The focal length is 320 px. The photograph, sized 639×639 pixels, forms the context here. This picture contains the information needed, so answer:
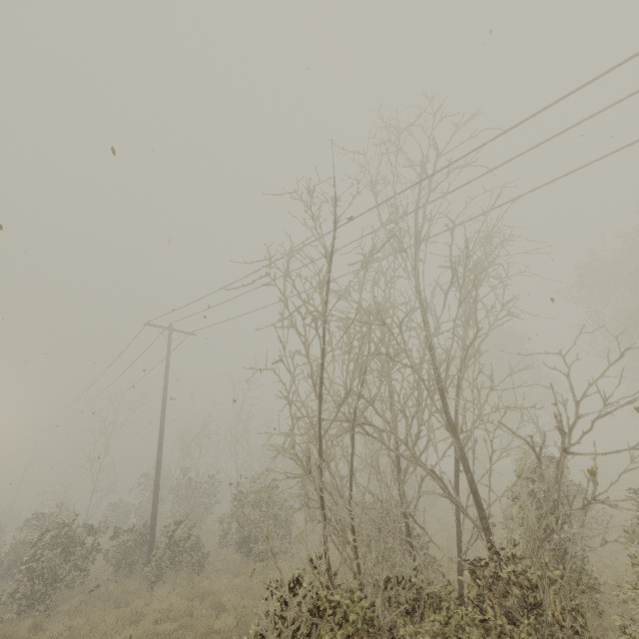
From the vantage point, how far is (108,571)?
16656 mm

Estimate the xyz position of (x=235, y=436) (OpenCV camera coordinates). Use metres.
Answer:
(-7.83, 10.88, 29.64)

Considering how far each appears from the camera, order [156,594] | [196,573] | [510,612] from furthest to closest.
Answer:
[196,573], [156,594], [510,612]

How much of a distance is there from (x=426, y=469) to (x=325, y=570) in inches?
104

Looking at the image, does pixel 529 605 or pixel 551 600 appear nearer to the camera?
pixel 551 600

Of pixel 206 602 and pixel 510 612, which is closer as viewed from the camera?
pixel 510 612

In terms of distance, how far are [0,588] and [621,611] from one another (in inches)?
967

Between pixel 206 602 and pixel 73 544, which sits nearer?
pixel 206 602

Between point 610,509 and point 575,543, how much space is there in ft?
52.9

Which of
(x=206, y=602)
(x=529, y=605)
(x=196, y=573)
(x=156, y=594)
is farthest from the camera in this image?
(x=196, y=573)

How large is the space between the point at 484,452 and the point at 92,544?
29445 mm

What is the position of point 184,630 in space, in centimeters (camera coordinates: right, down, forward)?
(-400, 920, 945)

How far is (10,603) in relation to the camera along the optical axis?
1197 cm

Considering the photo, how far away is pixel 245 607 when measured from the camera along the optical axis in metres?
10.5

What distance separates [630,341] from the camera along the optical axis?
66.3 ft

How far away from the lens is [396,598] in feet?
19.4

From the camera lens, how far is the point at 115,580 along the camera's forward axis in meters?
14.4

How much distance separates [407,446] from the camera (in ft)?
23.4

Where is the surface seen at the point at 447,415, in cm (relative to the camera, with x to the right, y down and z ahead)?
(286, 215, 712)

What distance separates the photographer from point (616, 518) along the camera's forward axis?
545 inches

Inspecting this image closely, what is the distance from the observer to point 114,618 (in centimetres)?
1041

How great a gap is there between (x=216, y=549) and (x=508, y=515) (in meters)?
18.1

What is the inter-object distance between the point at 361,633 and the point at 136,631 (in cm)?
842
